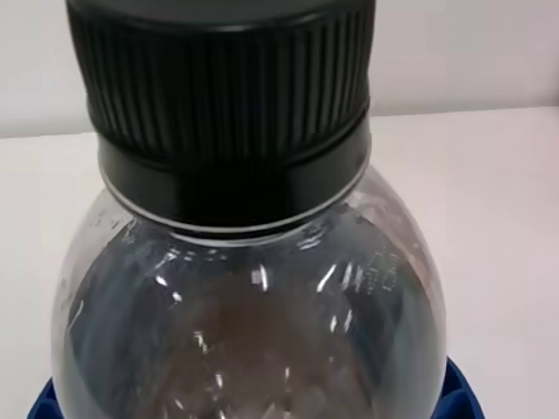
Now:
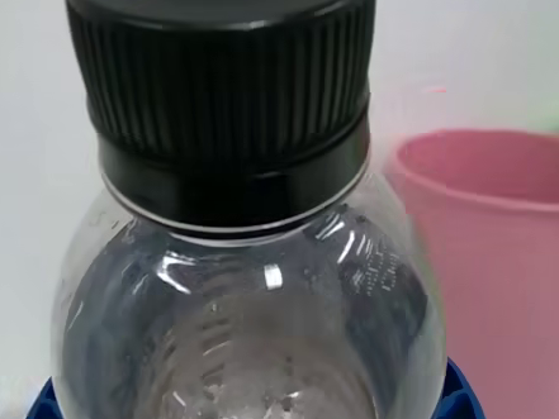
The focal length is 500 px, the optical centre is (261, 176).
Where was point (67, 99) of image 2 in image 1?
out of view
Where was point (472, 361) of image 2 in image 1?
out of view
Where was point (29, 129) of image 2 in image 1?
out of view
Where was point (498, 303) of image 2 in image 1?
out of view
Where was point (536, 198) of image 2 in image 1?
out of view
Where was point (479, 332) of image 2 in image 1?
out of view
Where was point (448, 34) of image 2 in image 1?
out of view
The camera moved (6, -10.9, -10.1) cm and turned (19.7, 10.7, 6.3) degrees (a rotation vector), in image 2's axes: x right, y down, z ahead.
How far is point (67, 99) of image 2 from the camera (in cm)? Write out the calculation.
Same point in image 1: out of view, so can't triangulate
Depth ≈ 35.3 cm
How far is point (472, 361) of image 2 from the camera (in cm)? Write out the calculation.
Same point in image 1: out of view, so can't triangulate
Depth ≈ 33.5 cm
